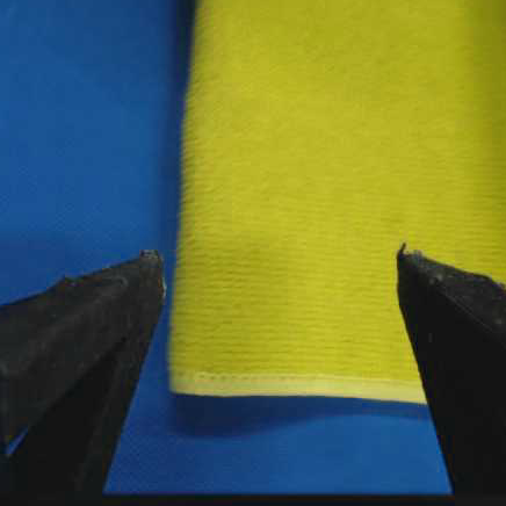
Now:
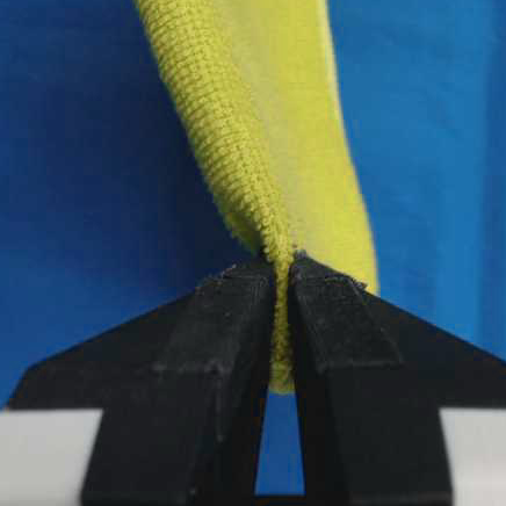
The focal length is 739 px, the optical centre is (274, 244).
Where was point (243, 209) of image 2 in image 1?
moved
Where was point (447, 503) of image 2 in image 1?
on the gripper
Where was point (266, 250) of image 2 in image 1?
moved
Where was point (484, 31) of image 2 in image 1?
out of view
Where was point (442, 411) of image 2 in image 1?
on the gripper
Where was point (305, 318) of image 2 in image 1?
on the gripper
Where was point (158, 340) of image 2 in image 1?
on the gripper
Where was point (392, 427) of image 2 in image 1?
on the gripper
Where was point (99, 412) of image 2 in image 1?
on the gripper
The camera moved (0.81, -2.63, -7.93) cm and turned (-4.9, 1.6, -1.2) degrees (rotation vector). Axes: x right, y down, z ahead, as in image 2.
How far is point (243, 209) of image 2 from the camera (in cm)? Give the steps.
Match in image 1: it moved, so can't triangulate
Depth by eye ≈ 14.9 cm
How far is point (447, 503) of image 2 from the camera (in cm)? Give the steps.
Match in image 1: it moves with the camera, so can't triangulate
Depth by eye ≈ 7.0 cm
